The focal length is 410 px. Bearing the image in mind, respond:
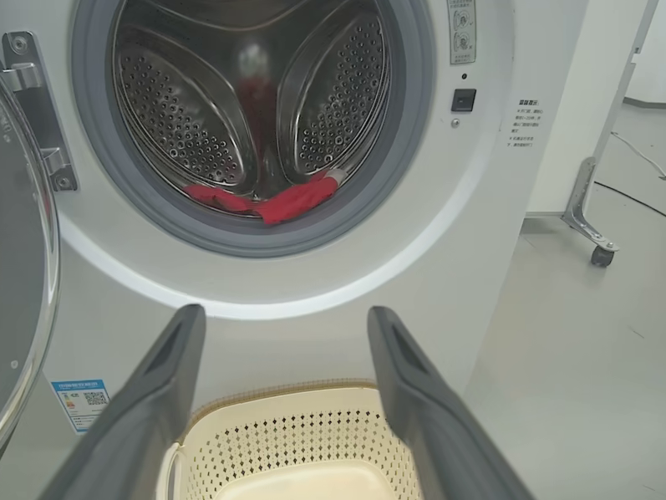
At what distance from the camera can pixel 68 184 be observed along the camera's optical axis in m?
0.362

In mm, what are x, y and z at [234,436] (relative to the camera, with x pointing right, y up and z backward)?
(-116, -220, -474)

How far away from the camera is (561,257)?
3.494ft

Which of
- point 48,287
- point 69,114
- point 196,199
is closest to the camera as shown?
point 48,287

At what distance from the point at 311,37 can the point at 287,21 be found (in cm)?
4.3

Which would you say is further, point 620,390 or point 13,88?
point 620,390

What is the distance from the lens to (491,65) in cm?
37.8

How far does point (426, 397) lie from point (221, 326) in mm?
422

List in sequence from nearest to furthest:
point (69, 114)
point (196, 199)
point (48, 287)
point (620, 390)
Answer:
point (48, 287), point (69, 114), point (196, 199), point (620, 390)

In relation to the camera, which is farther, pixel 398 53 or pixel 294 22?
pixel 294 22

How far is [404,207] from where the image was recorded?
1.452ft

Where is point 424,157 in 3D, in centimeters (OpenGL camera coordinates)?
(9.0, 9.1, -41.7)

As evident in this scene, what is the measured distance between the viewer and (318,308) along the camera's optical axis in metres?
0.471

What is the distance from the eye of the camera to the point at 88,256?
390mm

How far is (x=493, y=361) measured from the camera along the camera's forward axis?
73.5 cm

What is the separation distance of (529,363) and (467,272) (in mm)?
361

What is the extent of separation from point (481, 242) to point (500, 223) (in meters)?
0.027

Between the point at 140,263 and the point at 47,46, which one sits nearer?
the point at 47,46

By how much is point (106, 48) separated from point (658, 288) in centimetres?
114.8

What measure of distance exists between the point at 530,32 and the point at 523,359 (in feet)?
1.860

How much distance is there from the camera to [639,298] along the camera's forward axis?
3.063 ft

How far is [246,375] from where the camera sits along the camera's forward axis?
509 millimetres

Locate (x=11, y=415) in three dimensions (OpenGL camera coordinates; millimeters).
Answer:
(-193, -100, -226)
